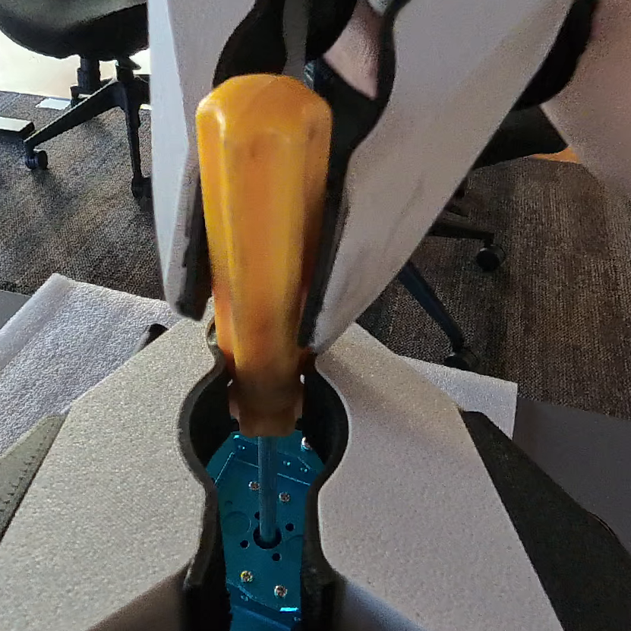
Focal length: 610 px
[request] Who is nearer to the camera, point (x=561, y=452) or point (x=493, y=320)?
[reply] Point (x=561, y=452)
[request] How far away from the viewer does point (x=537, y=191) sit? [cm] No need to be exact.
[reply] 184 centimeters
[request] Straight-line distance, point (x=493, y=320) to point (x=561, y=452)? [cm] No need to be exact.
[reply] 117 centimeters
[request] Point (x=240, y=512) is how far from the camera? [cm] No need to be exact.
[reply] 18 centimeters
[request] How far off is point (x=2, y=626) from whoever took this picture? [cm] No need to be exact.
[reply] 6 centimeters
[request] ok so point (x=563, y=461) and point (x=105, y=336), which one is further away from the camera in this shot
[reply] Point (x=105, y=336)
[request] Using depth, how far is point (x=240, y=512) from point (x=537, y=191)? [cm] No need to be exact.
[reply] 184 centimeters
